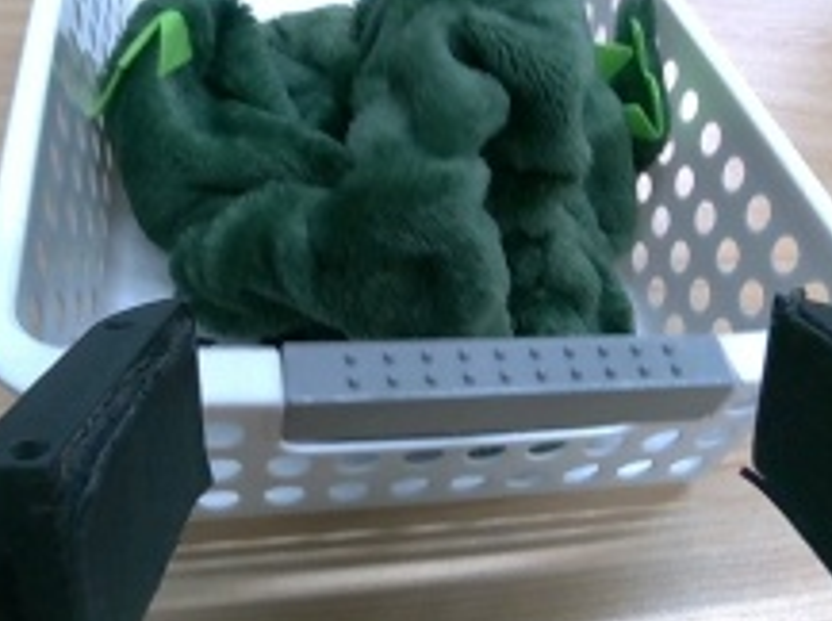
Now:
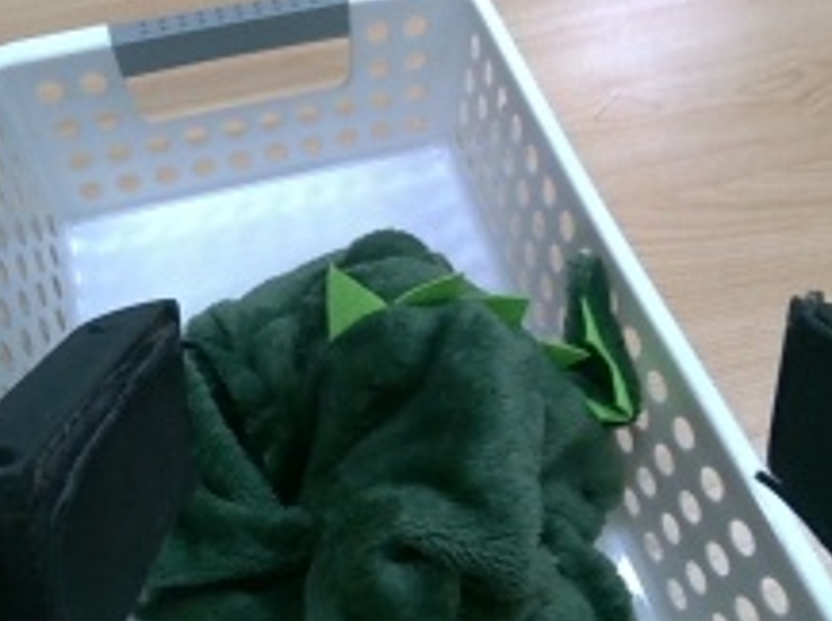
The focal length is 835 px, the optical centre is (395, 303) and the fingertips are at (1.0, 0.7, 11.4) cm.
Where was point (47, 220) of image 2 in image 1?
out of view
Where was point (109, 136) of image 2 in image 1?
out of view
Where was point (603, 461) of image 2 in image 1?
[623, 188]
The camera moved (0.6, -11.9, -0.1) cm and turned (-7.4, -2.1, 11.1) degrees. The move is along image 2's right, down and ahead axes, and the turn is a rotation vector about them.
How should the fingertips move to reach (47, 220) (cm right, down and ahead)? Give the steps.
Same point in image 1: out of view, so can't triangulate
Depth by eye ≈ 29.8 cm
Right of the camera = (x - centre x) * depth / focal length = (47 - 395) * 29.8 / 835 = -12.4 cm
Down from the camera = (y - centre y) * depth / focal length = (220 - 303) * 29.8 / 835 = -3.0 cm
Offset = (right, down, depth) - fingertips = (-12.4, -3.0, 29.8) - (1.0, 0.7, 11.4) = (-13.4, -3.7, 18.4) cm
Between the fingers? no
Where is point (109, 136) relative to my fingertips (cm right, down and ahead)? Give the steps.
Same point in image 1: out of view, so can't triangulate
Depth by eye ≈ 29.4 cm
Right of the camera = (x - centre x) * depth / focal length = (109 - 395) * 29.4 / 835 = -10.1 cm
Down from the camera = (y - centre y) * depth / focal length = (136 - 303) * 29.4 / 835 = -5.9 cm
Offset = (right, down, depth) - fingertips = (-10.1, -5.9, 29.4) - (1.0, 0.7, 11.4) = (-11.1, -6.6, 18.0) cm
Between the fingers? no
